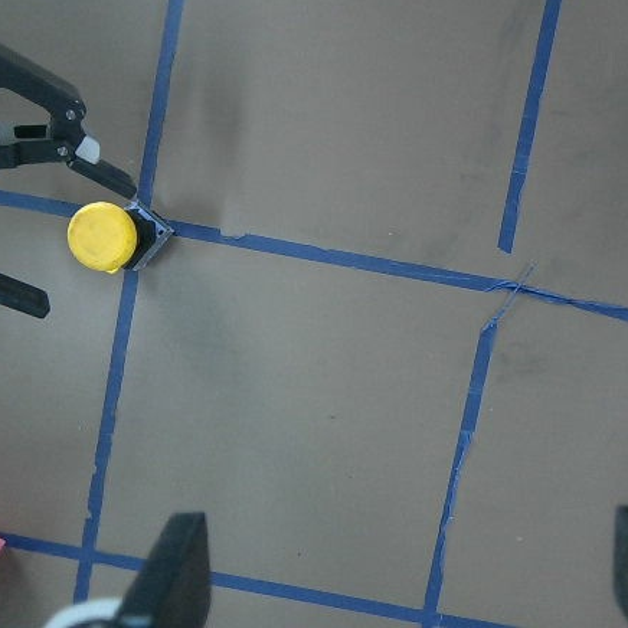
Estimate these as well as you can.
the yellow cap distance along gripper axis (centimeters): 22.5
the yellow cap offset from gripper (L/R) (centimeters; count left as positive): +15.8
